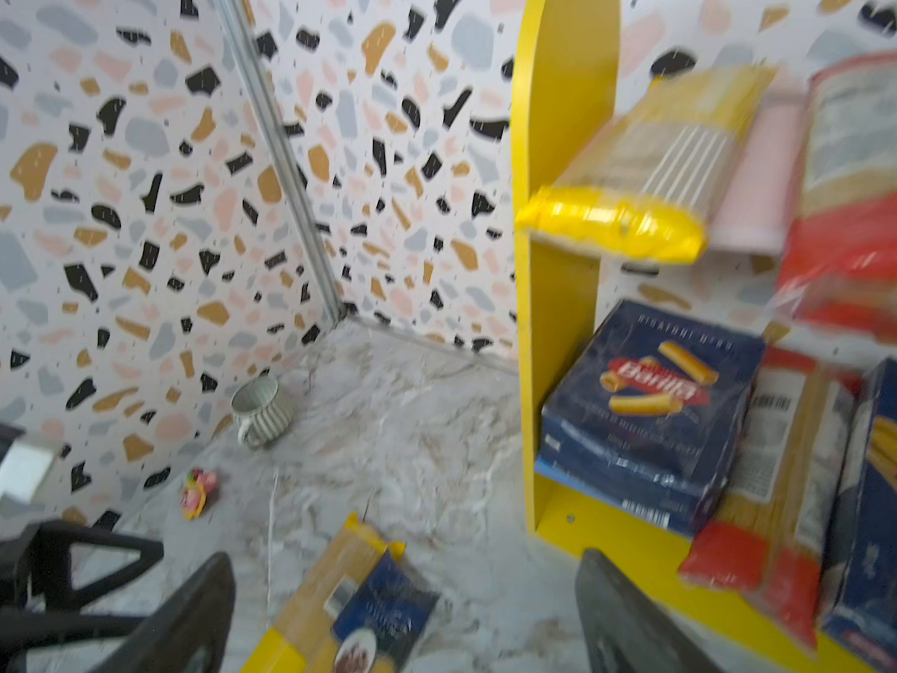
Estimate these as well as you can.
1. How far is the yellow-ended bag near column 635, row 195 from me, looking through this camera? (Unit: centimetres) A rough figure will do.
20 centimetres
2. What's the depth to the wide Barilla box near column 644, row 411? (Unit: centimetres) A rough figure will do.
37 centimetres
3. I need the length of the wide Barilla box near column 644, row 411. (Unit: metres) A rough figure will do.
0.21 metres
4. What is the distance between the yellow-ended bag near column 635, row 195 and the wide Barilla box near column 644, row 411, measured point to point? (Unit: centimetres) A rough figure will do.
24 centimetres
